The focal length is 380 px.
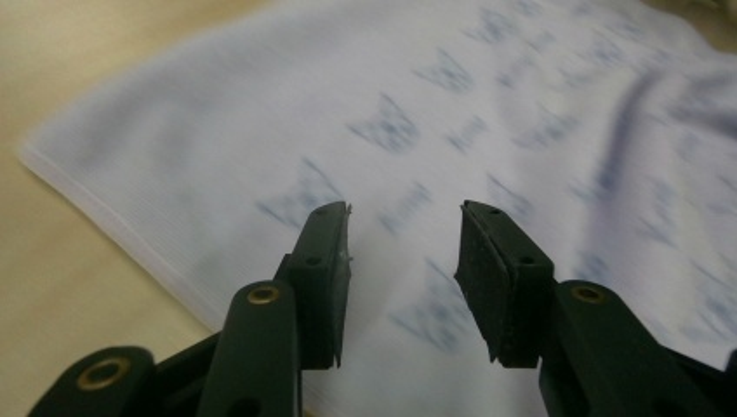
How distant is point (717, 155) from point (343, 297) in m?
0.25

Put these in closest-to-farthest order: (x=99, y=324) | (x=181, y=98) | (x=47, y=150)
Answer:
1. (x=99, y=324)
2. (x=47, y=150)
3. (x=181, y=98)

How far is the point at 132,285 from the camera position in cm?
11.6

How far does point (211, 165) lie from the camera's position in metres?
0.14

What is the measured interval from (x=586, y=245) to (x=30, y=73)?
0.774 feet

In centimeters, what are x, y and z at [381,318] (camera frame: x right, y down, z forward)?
(0.4, 3.8, 12.9)

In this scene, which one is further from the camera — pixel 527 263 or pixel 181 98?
pixel 181 98

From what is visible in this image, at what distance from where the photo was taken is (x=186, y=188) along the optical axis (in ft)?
0.44

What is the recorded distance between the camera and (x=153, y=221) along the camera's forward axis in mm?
127

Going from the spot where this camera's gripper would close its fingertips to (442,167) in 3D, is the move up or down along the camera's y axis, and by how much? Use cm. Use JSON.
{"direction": "up", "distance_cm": 2.6}

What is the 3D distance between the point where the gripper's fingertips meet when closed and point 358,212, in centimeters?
3.6

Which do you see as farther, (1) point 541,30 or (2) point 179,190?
(1) point 541,30

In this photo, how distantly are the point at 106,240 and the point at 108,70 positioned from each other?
0.249ft

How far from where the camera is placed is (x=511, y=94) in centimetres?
20.3

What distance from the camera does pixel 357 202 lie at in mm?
149

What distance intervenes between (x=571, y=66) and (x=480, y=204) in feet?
0.60

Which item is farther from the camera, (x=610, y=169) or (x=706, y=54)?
(x=706, y=54)

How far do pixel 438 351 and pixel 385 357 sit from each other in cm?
1.9

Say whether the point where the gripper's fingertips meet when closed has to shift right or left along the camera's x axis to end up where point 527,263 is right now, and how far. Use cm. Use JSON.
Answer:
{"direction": "right", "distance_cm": 2.2}

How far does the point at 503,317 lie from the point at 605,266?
117mm

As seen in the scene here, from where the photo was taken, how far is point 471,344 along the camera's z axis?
0.13 meters

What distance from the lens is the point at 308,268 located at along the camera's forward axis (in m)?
0.07

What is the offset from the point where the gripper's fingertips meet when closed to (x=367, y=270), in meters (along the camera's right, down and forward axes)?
(-0.010, 0.015, 0.023)

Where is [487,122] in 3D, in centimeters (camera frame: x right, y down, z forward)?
(5.9, -4.3, 18.8)

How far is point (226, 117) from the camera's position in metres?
0.15

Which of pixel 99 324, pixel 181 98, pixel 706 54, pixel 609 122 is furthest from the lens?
pixel 706 54

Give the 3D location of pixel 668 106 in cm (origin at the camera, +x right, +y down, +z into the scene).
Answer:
(18.5, -6.3, 23.1)
